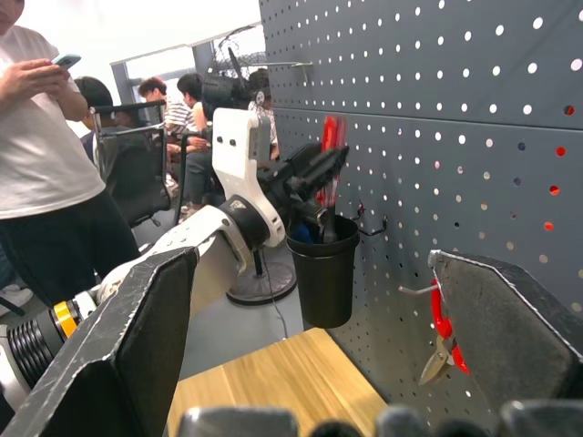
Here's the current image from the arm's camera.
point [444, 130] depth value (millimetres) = 287
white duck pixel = white duck not found
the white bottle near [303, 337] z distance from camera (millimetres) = no white bottle in view
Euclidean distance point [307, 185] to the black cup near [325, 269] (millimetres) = 94
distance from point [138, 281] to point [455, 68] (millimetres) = 274
